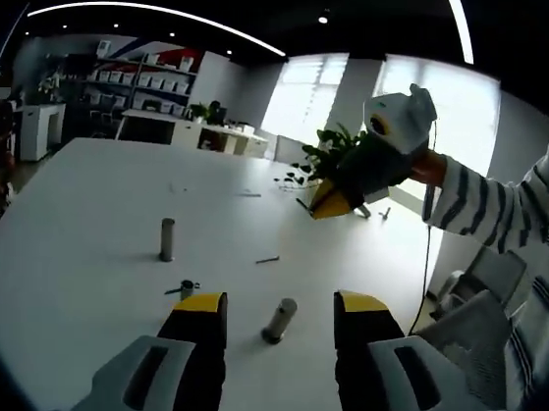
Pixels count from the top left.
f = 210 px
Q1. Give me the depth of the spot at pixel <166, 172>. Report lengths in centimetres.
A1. 60.2

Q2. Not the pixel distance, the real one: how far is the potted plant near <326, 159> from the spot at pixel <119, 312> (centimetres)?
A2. 88.8

